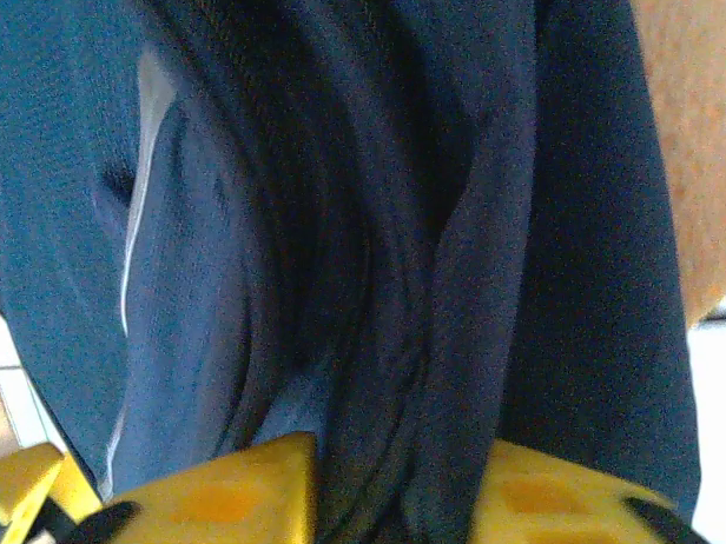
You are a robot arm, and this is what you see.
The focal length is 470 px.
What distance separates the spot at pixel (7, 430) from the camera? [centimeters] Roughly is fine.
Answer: 58 centimeters.
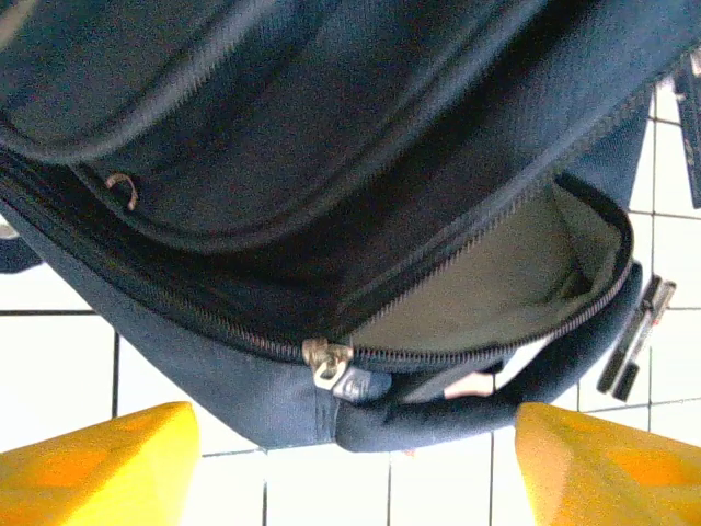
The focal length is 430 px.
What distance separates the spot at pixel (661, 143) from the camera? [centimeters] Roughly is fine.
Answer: 46 centimeters.
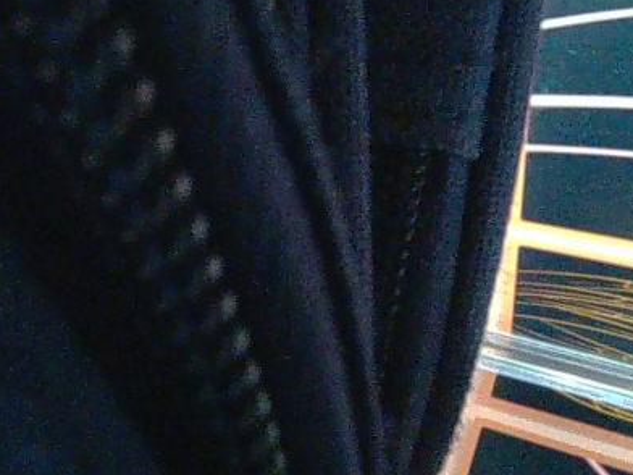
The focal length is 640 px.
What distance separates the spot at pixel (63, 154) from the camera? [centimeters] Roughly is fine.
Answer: 4 centimeters.
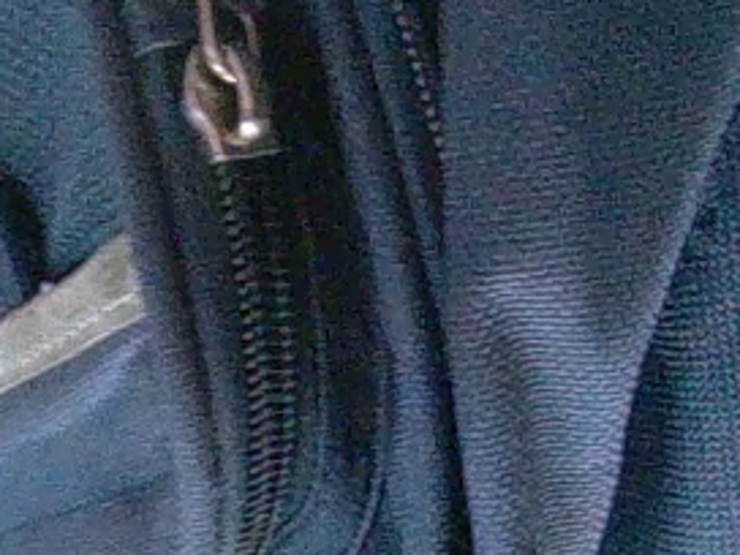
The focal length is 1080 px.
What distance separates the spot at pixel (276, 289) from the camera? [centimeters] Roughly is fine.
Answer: 12 centimeters.
